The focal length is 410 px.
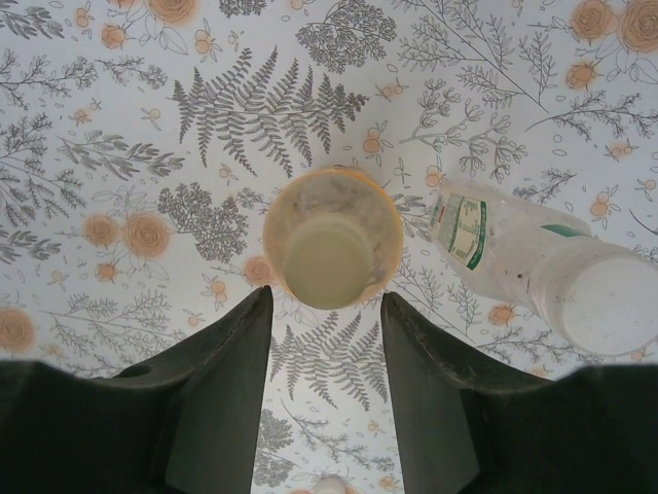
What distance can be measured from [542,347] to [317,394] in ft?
0.692

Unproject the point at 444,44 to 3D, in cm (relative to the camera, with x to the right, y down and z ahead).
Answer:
(8.8, -15.5, 31.0)

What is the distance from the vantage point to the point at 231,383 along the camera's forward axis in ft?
0.290

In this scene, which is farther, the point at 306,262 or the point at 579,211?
the point at 579,211

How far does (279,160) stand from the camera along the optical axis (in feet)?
1.104

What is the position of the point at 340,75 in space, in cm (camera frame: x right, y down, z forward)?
(0.8, -13.4, 31.9)

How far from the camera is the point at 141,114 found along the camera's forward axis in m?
0.334

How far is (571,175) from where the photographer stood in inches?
12.85

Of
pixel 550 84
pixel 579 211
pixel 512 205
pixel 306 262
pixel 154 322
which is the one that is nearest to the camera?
pixel 306 262

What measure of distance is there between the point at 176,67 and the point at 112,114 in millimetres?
68

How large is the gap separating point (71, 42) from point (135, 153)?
9.8 cm

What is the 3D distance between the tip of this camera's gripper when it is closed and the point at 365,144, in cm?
20.9

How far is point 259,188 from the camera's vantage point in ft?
1.125

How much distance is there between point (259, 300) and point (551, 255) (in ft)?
0.382

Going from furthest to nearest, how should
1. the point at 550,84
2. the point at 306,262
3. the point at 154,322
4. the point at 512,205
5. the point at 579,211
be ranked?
the point at 154,322 → the point at 579,211 → the point at 550,84 → the point at 512,205 → the point at 306,262

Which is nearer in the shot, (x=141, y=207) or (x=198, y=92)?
(x=198, y=92)

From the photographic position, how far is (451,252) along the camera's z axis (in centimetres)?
25.9

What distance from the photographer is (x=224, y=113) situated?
13.00 inches

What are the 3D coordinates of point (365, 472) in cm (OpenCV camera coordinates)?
(3.5, 22.8, 40.2)

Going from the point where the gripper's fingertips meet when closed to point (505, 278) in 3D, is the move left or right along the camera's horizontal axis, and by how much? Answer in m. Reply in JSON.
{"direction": "right", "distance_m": 0.086}

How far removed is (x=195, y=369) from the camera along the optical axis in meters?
0.075

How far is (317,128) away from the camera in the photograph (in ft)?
1.079

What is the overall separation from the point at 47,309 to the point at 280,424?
248 millimetres

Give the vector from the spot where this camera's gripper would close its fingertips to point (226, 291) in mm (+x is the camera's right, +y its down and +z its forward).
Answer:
(-93, 23, 217)

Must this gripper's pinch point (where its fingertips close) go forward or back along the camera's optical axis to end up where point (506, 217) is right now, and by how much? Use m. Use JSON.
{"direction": "forward", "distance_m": 0.056}

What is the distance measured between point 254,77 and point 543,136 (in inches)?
9.28

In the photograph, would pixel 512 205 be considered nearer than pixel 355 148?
Yes
